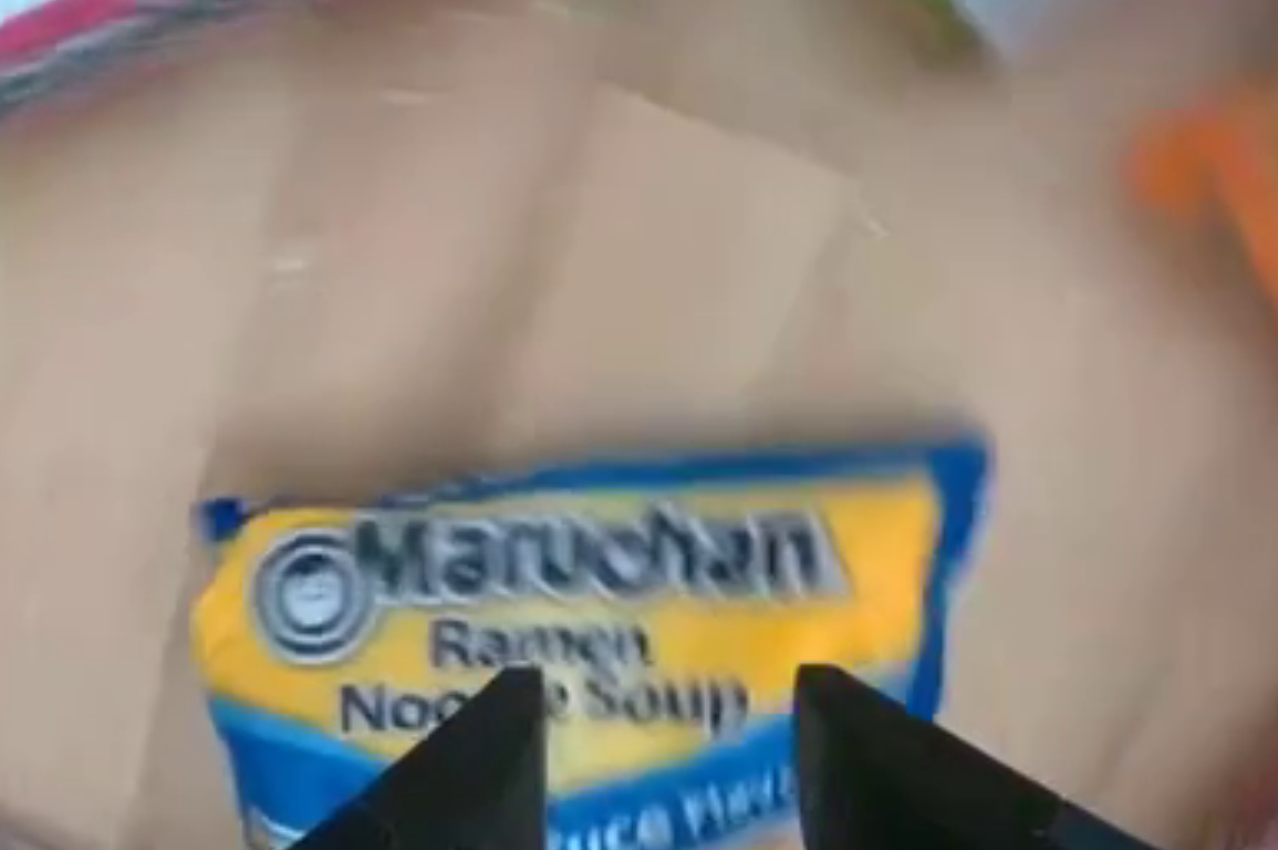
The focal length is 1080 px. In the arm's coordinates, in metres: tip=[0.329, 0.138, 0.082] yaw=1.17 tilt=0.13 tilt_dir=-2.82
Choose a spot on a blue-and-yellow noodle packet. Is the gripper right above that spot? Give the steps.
Blue-and-yellow noodle packet: at (678, 576)
Where the gripper would land: (683, 525)
Offset right in the picture: about -0.001 m
Offset up in the picture: about -0.009 m
Picture right, in the arm's axes = (cos(yaw), sin(yaw)) = (cos(1.17), sin(1.17)) = (0.390, 0.921)
Picture up, in the arm's axes = (-sin(yaw), cos(yaw)) = (-0.921, 0.390)
Move = offset right * picture right + offset up * picture up = -0.001 * (0.390, 0.921) + (-0.009) * (-0.921, 0.390) = (0.008, -0.004) m
New position = tip + move = (0.329, 0.138) + (0.008, -0.004) = (0.337, 0.134) m
Length of the move = sqrt(0.008^2 + (-0.004)^2) = 0.009 m
Lined up (within 0.02 m)? 0.009 < 0.02, so yes
